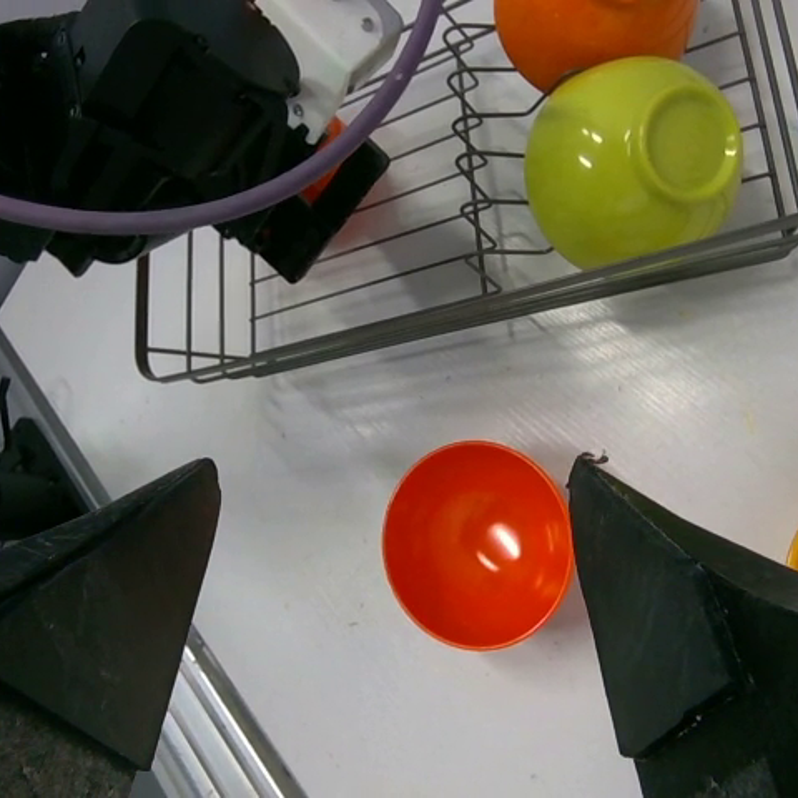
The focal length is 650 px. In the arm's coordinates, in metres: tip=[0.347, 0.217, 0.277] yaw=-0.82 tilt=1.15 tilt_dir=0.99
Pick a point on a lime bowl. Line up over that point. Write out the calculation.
Lime bowl: pixel (634, 158)
Going straight down, the gripper lands at: (622, 515)
Offset right in the picture ≈ 0.037 m
Offset up in the picture ≈ 0.148 m
Picture right, in the arm's axes = (cos(yaw), sin(yaw)) = (cos(-0.82), sin(-0.82)) = (0.682, -0.731)
Picture up, in the arm's axes = (-sin(yaw), cos(yaw)) = (0.731, 0.682)
Move = offset right * picture right + offset up * picture up = 0.037 * (0.682, -0.731) + 0.148 * (0.731, 0.682) = (0.133, 0.074) m
Goal = tip + move = (0.347, 0.217) + (0.133, 0.074) = (0.480, 0.291) m
Distance to move = sqrt(0.133^2 + 0.074^2) = 0.152 m
Lined up already (within 0.02 m)? 0.152 >= 0.02, so no
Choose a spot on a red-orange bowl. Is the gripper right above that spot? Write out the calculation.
Red-orange bowl: pixel (476, 542)
Going straight down, the gripper lands at: (622, 515)
Offset right in the picture ≈ -0.084 m
Offset up in the picture ≈ -0.016 m
Picture right, in the arm's axes = (cos(yaw), sin(yaw)) = (cos(-0.82), sin(-0.82)) = (0.682, -0.731)
Picture up, in the arm's axes = (-sin(yaw), cos(yaw)) = (0.731, 0.682)
Move = offset right * picture right + offset up * picture up = -0.084 * (0.682, -0.731) + (-0.016) * (0.731, 0.682) = (-0.069, 0.050) m
Goal = tip + move = (0.347, 0.217) + (-0.069, 0.050) = (0.278, 0.267) m
Distance to move = sqrt((-0.069)^2 + 0.050^2) = 0.085 m
Lined up (within 0.02 m)? 0.085 >= 0.02, so no
